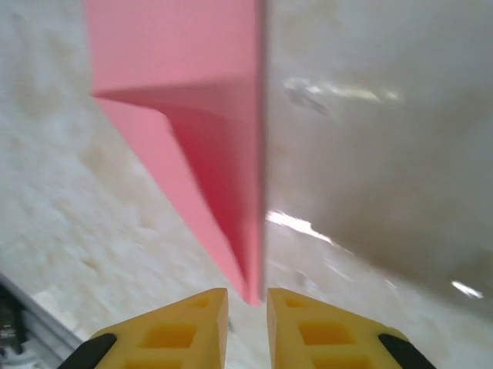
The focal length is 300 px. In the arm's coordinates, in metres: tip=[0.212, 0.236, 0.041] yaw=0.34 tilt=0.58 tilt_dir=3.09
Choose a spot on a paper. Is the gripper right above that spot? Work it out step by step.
Paper: pixel (208, 115)
Where the gripper would land: (292, 257)
Error right in the image ≈ -0.040 m
Error up in the image ≈ 0.055 m
Image right, in the arm's axes = (cos(yaw), sin(yaw)) = (cos(0.34), sin(0.34)) = (0.943, 0.333)
Image up, in the arm's axes = (-sin(yaw), cos(yaw)) = (-0.333, 0.943)
Move = error right · image right + error up · image up = -0.040 · (0.943, 0.333) + 0.055 · (-0.333, 0.943) = (-0.056, 0.039) m
New position = tip + move = (0.212, 0.236) + (-0.056, 0.039) = (0.156, 0.275) m
Distance to move = √((-0.056)² + 0.039²) = 0.068 m
Lined up (within 0.02 m)? 0.068 ≥ 0.02, so no
